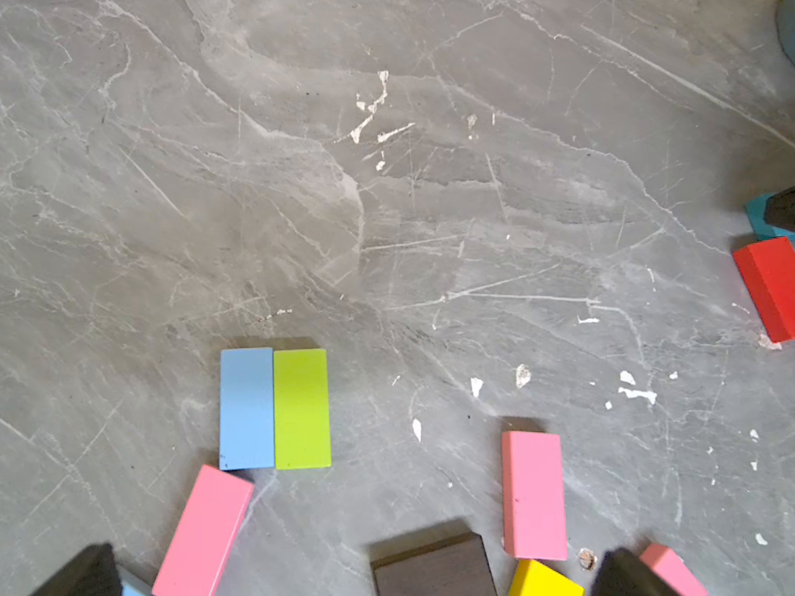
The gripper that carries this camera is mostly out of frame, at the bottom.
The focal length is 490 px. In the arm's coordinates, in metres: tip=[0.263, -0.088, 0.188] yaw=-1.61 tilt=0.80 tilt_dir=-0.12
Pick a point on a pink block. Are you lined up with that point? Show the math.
Pink block: at (194, 564)
Spot straight below the gripper: (318, 509)
Error right in the picture ≈ -0.062 m
Error up in the picture ≈ -0.022 m
Picture right, in the arm's axes = (cos(yaw), sin(yaw)) = (cos(-1.61), sin(-1.61)) = (-0.039, -0.999)
Picture up, in the arm's axes = (-sin(yaw), cos(yaw)) = (0.999, -0.039)
Move = error right · picture right + error up · picture up = -0.062 · (-0.039, -0.999) + (-0.022) · (0.999, -0.039) = (-0.020, 0.063) m
New position = tip + move = (0.263, -0.088) + (-0.020, 0.063) = (0.243, -0.025) m
Length of the move = √((-0.020)² + 0.063²) = 0.066 m
Lined up (within 0.02 m)? 0.066 ≥ 0.02, so no
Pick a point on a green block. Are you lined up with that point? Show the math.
Green block: at (301, 367)
Spot straight below the gripper: (318, 509)
Error right in the picture ≈ -0.012 m
Error up in the picture ≈ 0.071 m
Picture right, in the arm's axes = (cos(yaw), sin(yaw)) = (cos(-1.61), sin(-1.61)) = (-0.039, -0.999)
Picture up, in the arm's axes = (-sin(yaw), cos(yaw)) = (0.999, -0.039)
Move = error right · picture right + error up · picture up = -0.012 · (-0.039, -0.999) + 0.071 · (0.999, -0.039) = (0.071, 0.009) m
New position = tip + move = (0.263, -0.088) + (0.071, 0.009) = (0.334, -0.079) m
Length of the move = √(0.071² + 0.009²) = 0.072 m
Lined up (within 0.02 m)? 0.072 ≥ 0.02, so no
